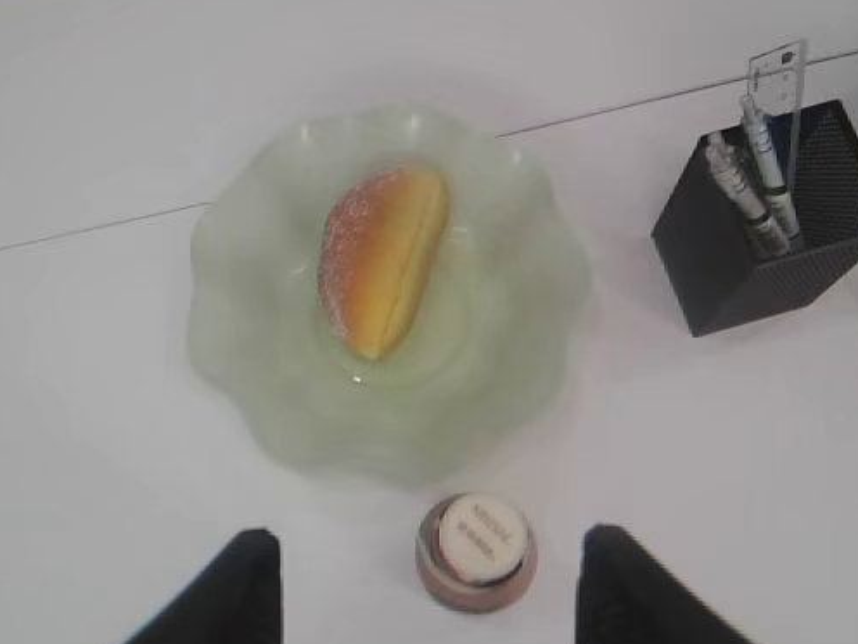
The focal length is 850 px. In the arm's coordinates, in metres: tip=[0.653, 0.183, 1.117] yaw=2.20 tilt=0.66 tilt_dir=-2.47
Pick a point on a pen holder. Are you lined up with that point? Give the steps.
Pen holder: at (725, 284)
Spot straight below the gripper: (439, 614)
Error right in the image ≈ 0.144 m
Error up in the image ≈ 0.160 m
Image right, in the arm's axes = (cos(yaw), sin(yaw)) = (cos(2.20), sin(2.20)) = (-0.589, 0.808)
Image up, in the arm's axes = (-sin(yaw), cos(yaw)) = (-0.808, -0.589)
Move = error right × image right + error up × image up = 0.144 × (-0.589, 0.808) + 0.160 × (-0.808, -0.589) = (-0.214, 0.022) m
New position = tip + move = (0.653, 0.183) + (-0.214, 0.022) = (0.439, 0.205) m
Distance to move = √((-0.214)² + 0.022²) = 0.215 m
Lined up (within 0.02 m)? 0.215 ≥ 0.02, so no
